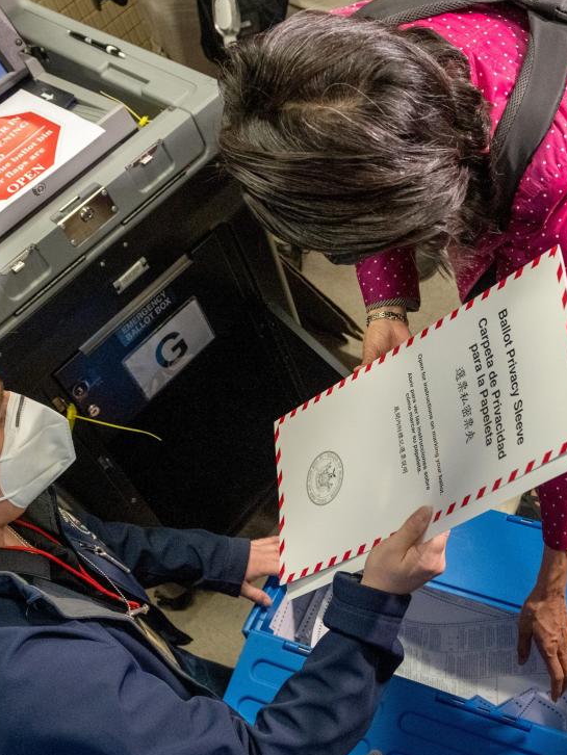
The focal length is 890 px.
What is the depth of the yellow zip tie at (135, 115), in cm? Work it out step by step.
Edge pixels: (99, 93), (149, 122)
Real size ≈ 11.3 cm
Size in pixels = √((149 - 99)² + (122 - 93)²) = 58 px
Distance = focal length × real size / size in pixels = 890 × 11.3 / 58 = 173.4 cm
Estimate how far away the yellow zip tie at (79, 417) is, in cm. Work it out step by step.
Edge pixels: (65, 408), (159, 441)
Real size ≈ 19.9 cm
Size in pixels = √((159 - 65)² + (441 - 408)²) = 100 px
Distance = focal length × real size / size in pixels = 890 × 19.9 / 100 = 177.1 cm
